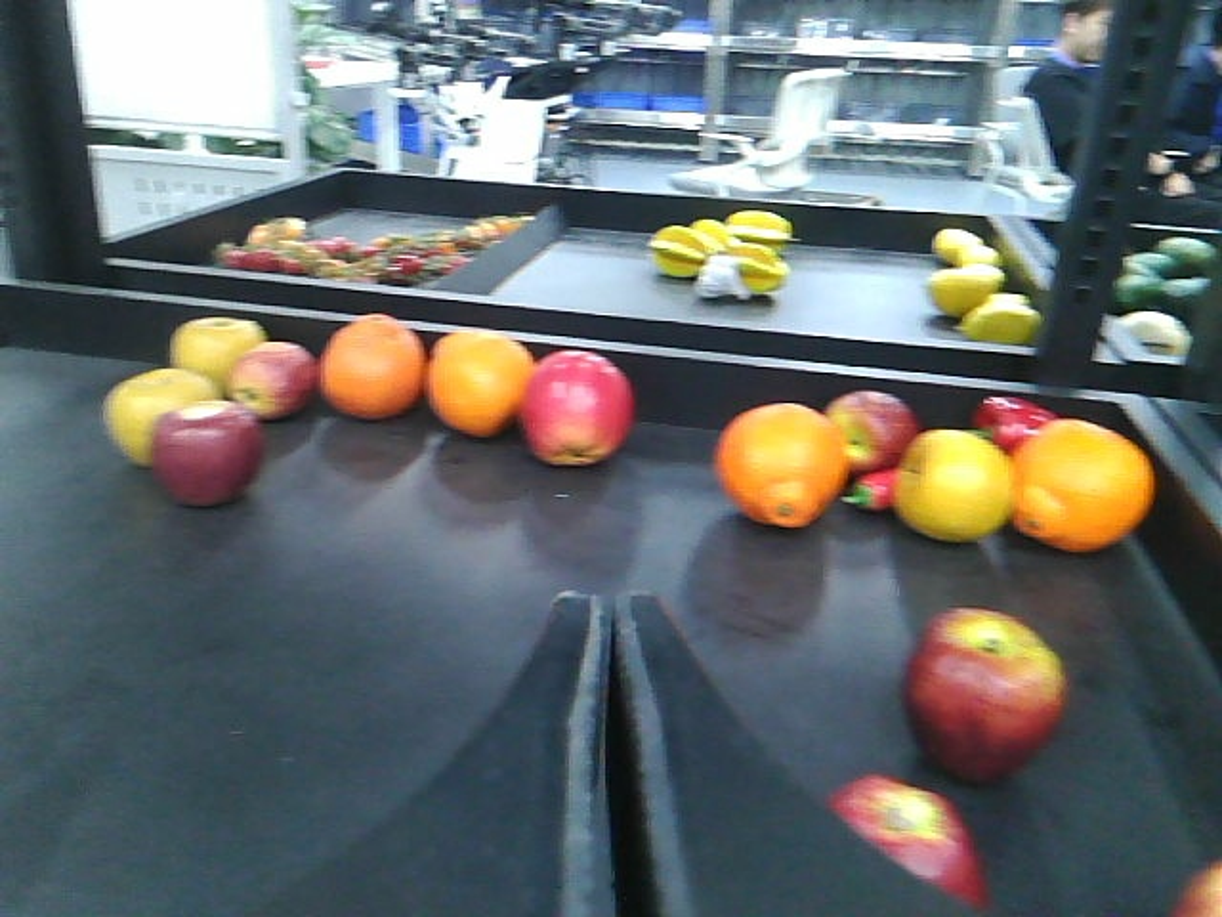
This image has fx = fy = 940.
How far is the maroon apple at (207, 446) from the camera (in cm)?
71.2
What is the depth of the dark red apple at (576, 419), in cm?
78.5
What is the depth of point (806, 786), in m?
0.476
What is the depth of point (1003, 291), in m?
1.343
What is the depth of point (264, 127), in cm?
167.3
